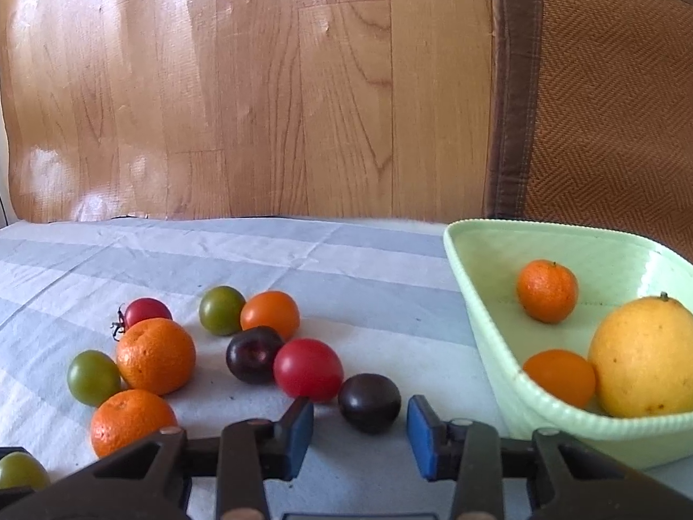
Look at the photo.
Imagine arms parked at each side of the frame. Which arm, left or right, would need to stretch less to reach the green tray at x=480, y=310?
right
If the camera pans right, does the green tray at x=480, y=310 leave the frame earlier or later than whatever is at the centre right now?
later
